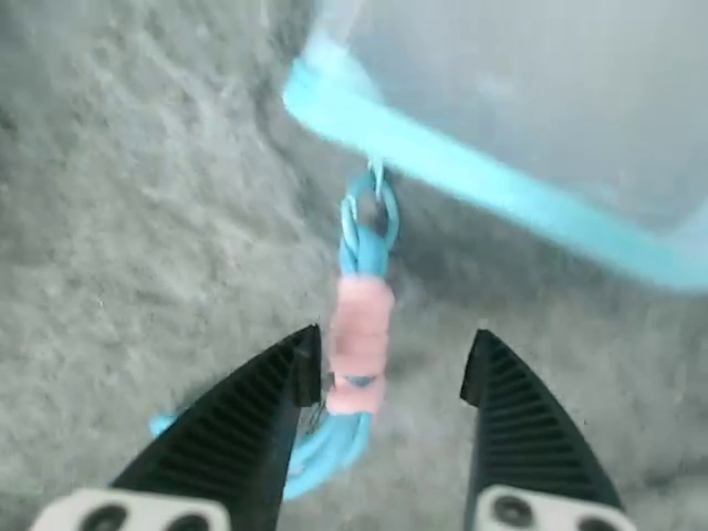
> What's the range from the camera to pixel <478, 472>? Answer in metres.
about 0.084 m
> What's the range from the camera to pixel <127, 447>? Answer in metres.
about 0.182 m
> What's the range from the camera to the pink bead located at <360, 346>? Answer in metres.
about 0.132 m
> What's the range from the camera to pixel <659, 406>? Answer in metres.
about 0.174 m
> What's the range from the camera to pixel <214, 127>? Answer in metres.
about 0.134 m
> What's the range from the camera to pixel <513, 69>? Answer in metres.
about 0.128 m
